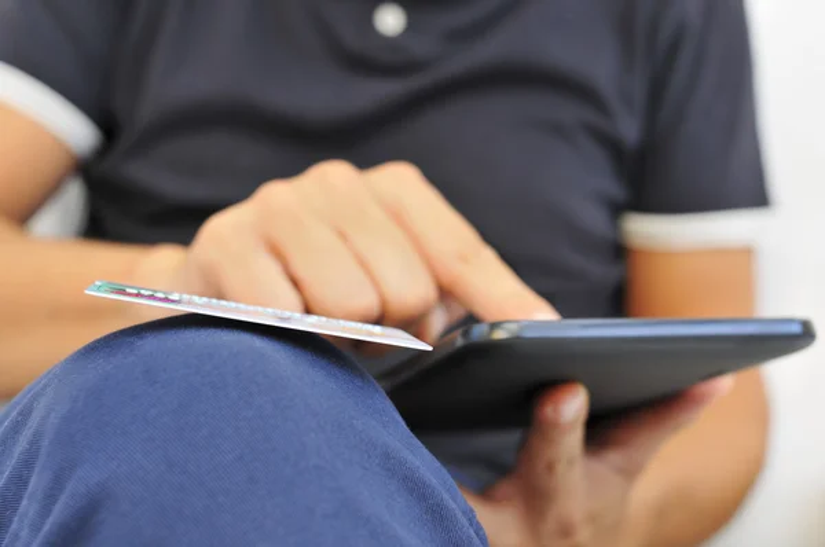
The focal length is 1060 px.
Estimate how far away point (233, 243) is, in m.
0.365
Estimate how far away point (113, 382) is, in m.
0.258
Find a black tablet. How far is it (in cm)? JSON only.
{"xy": [583, 356], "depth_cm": 31.7}
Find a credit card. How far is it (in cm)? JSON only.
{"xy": [259, 314], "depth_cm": 26.9}
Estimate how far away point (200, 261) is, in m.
0.372
